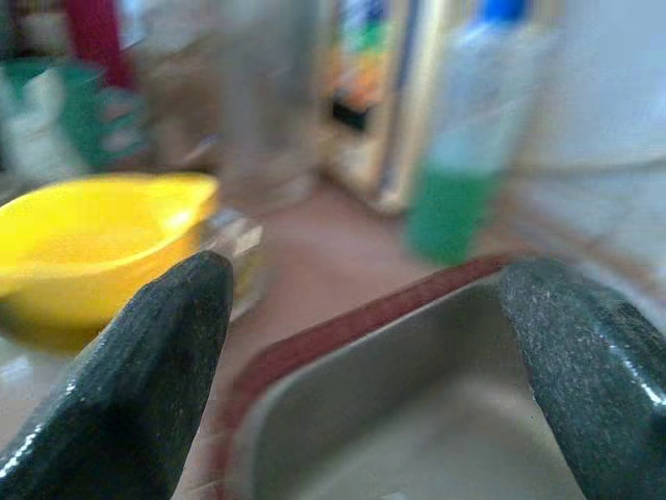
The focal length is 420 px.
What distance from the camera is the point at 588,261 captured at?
1.204ft

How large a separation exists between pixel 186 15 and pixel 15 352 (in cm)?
28.5

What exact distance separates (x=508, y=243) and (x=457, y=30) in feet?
0.624

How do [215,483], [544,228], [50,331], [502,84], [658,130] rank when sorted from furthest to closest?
[544,228] → [658,130] → [502,84] → [50,331] → [215,483]

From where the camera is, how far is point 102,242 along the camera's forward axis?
10.25 inches

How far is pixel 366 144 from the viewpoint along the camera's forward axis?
1.199 ft

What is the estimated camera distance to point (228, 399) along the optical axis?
0.211m

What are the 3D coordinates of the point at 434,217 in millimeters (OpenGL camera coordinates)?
(78, 22, -318)

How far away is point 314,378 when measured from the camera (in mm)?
259

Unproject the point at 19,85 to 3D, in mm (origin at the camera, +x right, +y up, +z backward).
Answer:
(-233, 120, -311)

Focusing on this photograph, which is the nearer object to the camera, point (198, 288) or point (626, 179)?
point (198, 288)

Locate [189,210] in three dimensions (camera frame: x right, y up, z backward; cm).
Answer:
(-8.9, 2.2, -26.3)

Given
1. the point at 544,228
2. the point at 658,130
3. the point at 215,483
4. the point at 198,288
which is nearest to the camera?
the point at 198,288

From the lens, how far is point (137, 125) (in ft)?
1.221

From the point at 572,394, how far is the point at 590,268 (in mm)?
335

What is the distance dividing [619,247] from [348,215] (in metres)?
0.254

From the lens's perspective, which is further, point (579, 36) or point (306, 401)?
point (579, 36)

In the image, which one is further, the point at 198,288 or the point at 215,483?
the point at 215,483

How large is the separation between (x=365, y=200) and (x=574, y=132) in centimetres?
20.7

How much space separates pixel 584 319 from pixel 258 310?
0.715 feet

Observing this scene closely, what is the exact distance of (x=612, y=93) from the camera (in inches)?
14.20

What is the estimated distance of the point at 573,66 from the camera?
37.9 centimetres

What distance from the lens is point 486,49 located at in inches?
10.04
